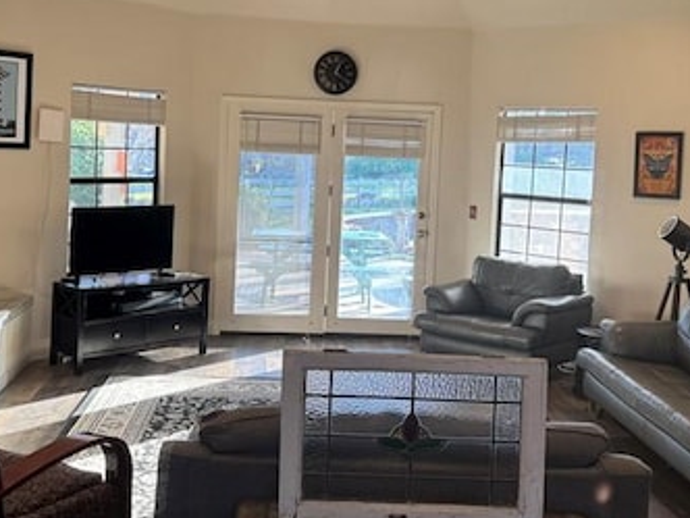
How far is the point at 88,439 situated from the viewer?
2.82m

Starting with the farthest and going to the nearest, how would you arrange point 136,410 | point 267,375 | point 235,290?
point 235,290 > point 267,375 > point 136,410

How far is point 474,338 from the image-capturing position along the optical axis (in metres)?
6.19

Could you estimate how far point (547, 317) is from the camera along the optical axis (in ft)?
19.8

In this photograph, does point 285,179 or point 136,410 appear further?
point 285,179

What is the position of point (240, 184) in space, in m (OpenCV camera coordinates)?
(-0.88, -0.63, 6.98)

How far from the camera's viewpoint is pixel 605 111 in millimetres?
6479

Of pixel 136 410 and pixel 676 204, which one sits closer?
pixel 136 410

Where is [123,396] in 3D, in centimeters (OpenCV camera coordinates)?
(-140, 86, 537)

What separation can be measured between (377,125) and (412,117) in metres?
0.32

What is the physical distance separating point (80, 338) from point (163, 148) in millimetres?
1736

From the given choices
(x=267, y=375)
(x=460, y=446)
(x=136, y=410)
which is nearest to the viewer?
(x=460, y=446)

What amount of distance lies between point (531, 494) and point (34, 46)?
16.3 feet

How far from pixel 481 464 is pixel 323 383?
1.60 ft

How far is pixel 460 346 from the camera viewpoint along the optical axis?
20.5 feet

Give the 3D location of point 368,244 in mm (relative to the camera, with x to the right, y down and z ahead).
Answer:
(206, -133, 7263)

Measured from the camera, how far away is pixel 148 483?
4.03m

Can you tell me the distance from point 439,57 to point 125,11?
8.61 feet

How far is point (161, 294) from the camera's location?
626cm

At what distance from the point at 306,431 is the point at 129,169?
15.4ft

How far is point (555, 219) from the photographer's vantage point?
6893mm

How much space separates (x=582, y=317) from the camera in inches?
247
